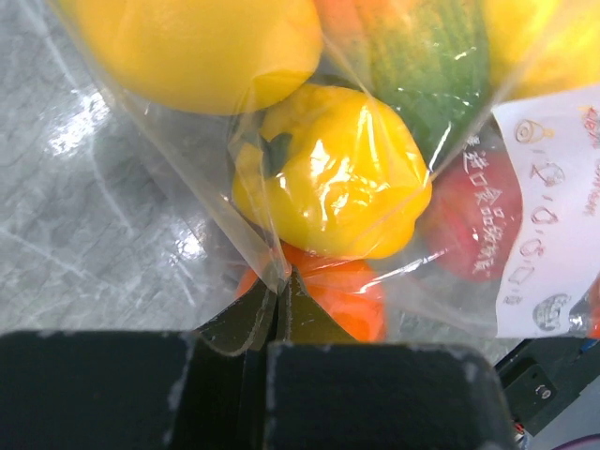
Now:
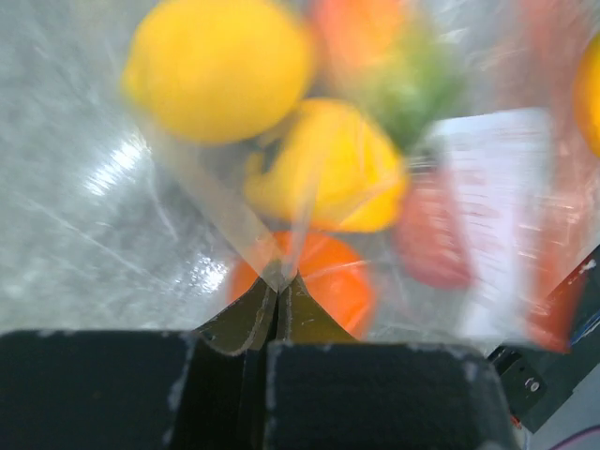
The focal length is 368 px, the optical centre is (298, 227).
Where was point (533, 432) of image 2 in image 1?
[534, 435]
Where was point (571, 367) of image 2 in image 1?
[582, 371]
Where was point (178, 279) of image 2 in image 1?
[135, 284]
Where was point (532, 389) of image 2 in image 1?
[543, 396]
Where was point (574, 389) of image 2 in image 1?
[581, 392]
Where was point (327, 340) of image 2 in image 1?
on the gripper
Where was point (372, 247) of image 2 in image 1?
hidden
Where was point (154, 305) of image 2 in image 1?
[103, 316]
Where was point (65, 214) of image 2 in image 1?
out of view
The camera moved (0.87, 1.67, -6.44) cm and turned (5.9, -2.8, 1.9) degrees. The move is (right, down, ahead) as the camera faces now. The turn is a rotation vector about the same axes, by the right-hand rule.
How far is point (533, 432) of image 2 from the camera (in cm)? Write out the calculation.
Match in image 1: (534, 435)
Lens distortion: small
Without the rotation = (534, 435) rotated by (-5.9, 2.8, -1.9) degrees = (586, 488)
Shift in y = 488 - 432 = 56 px
Pixels from centre = 488 - 227 = 261 px
Depth = (focal length * move down - pixels from centre * move ahead) / shift = (368 * 1.67 - 261 * (-6.44)) / 56 = (614.56 - (-1680.84)) / 56 = 2295.4 / 56 = 41.0 cm
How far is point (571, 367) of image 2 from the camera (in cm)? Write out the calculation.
Match in image 1: (582, 371)
Lens distortion: small
Without the rotation = (582, 371) rotated by (-5.9, 2.8, -1.9) degrees = (632, 413)
Shift in x = 632 - 571 = 61 px
Pixels from centre = 632 - 298 = 334 px
Depth = (focal length * move right - pixels from centre * move ahead) / shift = (368 * 0.87 - 334 * (-6.44)) / 61 = (320.16 - (-2150.96)) / 61 = 2471.12 / 61 = 40.5 cm
